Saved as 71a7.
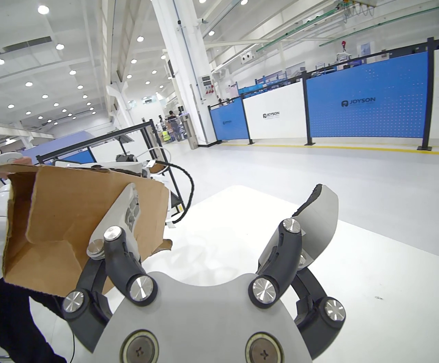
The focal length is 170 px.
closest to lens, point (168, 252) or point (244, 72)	point (168, 252)
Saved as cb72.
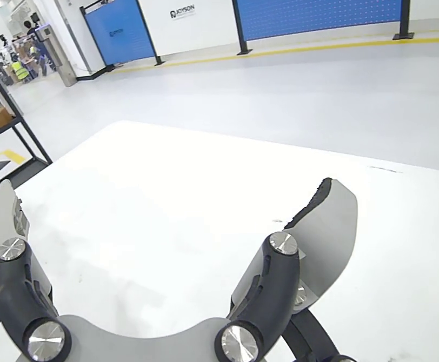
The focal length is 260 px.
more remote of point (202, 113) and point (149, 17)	point (149, 17)
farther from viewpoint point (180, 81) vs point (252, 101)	point (180, 81)
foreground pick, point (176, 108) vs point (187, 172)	point (187, 172)
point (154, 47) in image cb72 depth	3.28 metres
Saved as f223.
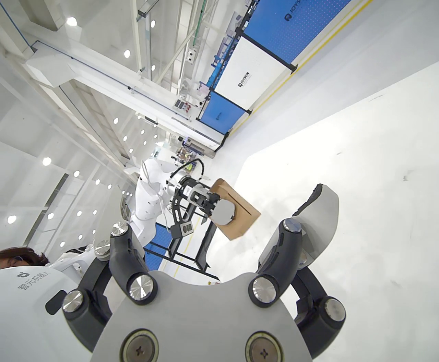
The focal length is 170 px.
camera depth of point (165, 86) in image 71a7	5.41 metres
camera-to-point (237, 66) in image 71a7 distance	5.31 metres
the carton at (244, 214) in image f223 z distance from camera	0.41 metres
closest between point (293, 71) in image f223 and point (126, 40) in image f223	point (293, 71) in image f223
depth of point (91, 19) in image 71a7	3.64 metres
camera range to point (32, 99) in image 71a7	4.67 metres
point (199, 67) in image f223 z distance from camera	5.55 metres
